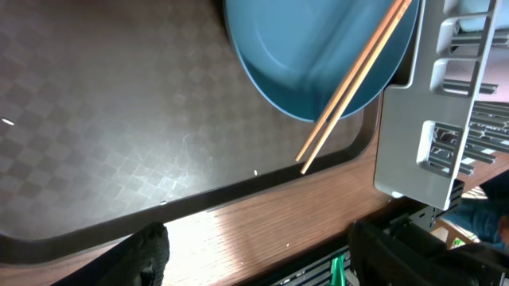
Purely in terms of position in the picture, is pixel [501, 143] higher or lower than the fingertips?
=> Higher
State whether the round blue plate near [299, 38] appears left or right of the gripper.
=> Right!
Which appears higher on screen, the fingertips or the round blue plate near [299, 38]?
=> The round blue plate near [299, 38]
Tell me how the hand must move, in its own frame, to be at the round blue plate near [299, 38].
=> 1.7 in to the right; 2.1 in up; 8.0 in forward
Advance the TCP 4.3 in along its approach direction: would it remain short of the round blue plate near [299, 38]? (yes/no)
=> yes
